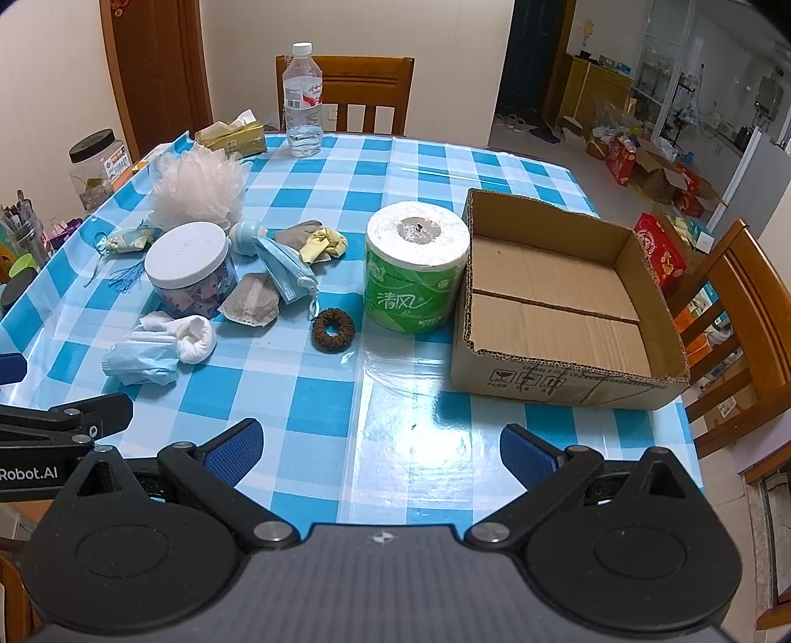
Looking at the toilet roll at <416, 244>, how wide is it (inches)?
Approximately 3.5 in
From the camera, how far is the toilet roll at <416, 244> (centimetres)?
Approximately 32.4 cm
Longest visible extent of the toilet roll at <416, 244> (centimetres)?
Approximately 13.7 cm
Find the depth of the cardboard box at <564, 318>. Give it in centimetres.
Approximately 39.8 cm
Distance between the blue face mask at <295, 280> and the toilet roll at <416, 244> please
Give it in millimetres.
Approximately 136 mm
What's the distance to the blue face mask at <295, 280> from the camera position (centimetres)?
Approximately 37.8 cm
